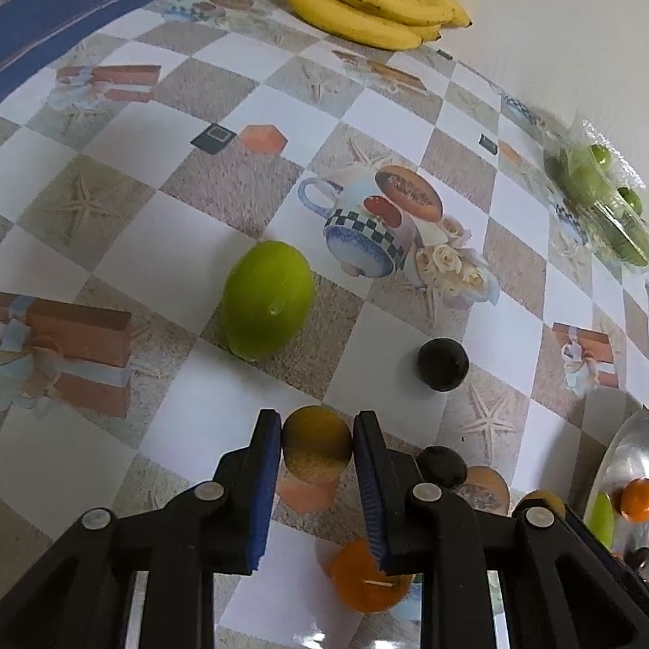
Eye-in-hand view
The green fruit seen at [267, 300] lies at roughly 15 cm from the camera.
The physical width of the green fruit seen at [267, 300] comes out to 4 cm.
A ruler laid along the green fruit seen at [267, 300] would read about 5 cm.
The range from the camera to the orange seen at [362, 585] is 13 cm.
